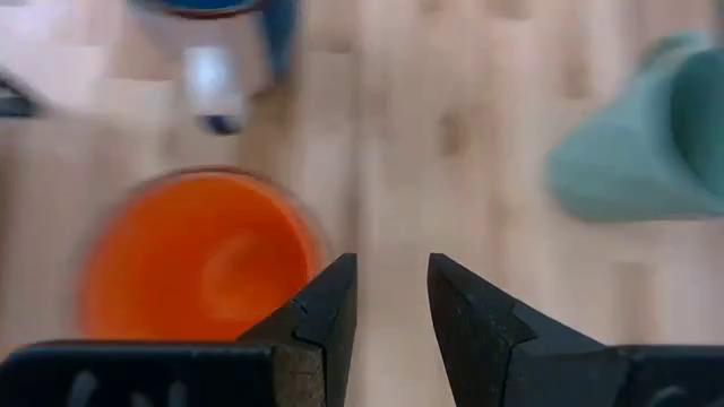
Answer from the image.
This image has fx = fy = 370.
After rotating the image 180 degrees, would the green mug @ (635, 169) be shown lower than the orange mug @ (207, 252)? Yes.
In the camera image, which one lacks the other on its right side: the orange mug @ (207, 252) or the green mug @ (635, 169)? The green mug.
Suppose the orange mug @ (207, 252) slid a tiny bit right within the picture. Would its on-screen distance from the green mug @ (635, 169) grow? No.
